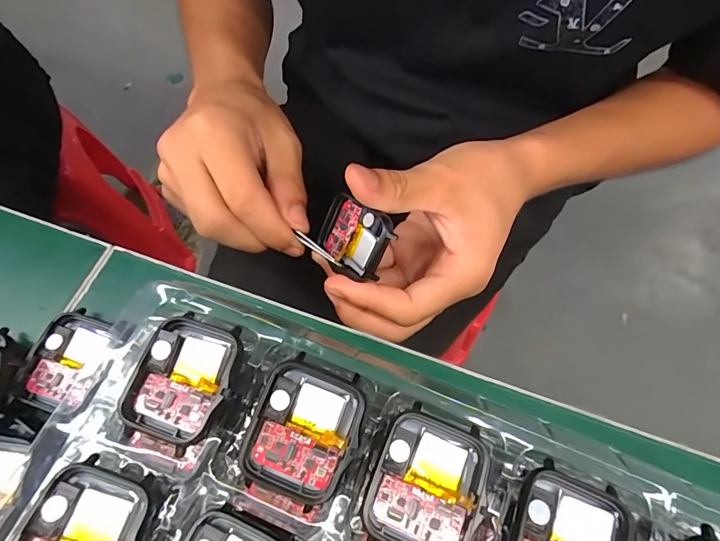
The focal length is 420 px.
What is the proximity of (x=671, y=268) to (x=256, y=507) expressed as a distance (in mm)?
1080

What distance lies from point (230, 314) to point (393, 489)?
0.09 m

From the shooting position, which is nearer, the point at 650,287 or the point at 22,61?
the point at 22,61

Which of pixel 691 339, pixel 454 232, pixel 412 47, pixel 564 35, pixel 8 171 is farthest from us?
pixel 691 339

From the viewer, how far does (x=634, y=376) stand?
0.86 meters

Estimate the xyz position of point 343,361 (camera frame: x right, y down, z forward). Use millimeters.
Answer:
(-7, 36, 163)

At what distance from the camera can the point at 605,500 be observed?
0.479ft

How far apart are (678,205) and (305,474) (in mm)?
1171

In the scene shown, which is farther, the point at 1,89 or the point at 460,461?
the point at 1,89

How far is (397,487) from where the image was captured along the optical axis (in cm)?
14.6

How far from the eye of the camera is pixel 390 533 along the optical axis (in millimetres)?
141

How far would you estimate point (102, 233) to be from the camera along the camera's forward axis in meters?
0.77

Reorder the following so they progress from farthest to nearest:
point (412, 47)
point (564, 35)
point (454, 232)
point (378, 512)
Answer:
point (412, 47) > point (564, 35) > point (454, 232) > point (378, 512)

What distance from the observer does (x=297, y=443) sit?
151 mm

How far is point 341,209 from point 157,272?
0.336 ft

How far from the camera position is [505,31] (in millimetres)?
280

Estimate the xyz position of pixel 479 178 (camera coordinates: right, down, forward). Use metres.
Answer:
(0.063, -0.048, 0.220)

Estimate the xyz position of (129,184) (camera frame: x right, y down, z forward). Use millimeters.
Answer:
(-602, -226, 1098)

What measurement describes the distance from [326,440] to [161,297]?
0.282 feet

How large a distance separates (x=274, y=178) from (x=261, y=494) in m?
0.15

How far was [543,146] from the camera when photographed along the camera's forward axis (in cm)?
24.9

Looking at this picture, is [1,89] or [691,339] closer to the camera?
[1,89]

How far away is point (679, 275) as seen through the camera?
92.8 centimetres
